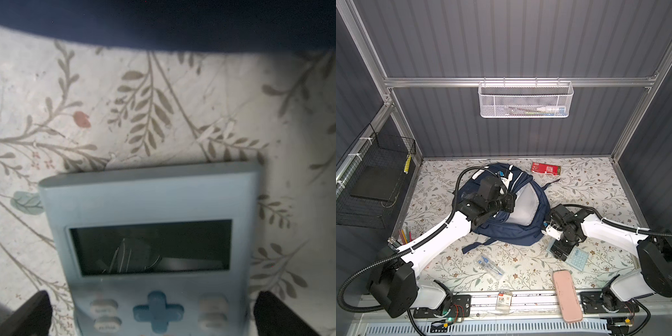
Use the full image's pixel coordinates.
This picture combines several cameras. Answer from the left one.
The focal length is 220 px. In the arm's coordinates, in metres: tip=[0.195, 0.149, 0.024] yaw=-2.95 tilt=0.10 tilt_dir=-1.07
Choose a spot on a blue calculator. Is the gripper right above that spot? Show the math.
Blue calculator: pixel (150, 197)
Going straight down, the gripper lands at: (153, 302)
Error right in the picture ≈ -0.001 m
Error up in the picture ≈ 0.047 m
Picture right, in the arm's axes = (cos(yaw), sin(yaw)) = (cos(-2.95), sin(-2.95)) = (-0.982, -0.190)
Picture up, in the arm's axes = (-sin(yaw), cos(yaw)) = (0.190, -0.982)
Move = error right × picture right + error up × picture up = -0.001 × (-0.982, -0.190) + 0.047 × (0.190, -0.982) = (0.010, -0.046) m
Goal = tip + move = (0.195, 0.149) + (0.010, -0.046) = (0.205, 0.103) m
Length of the move = √(0.010² + (-0.046)²) = 0.047 m
Lined up (within 0.02 m)? 0.047 ≥ 0.02, so no
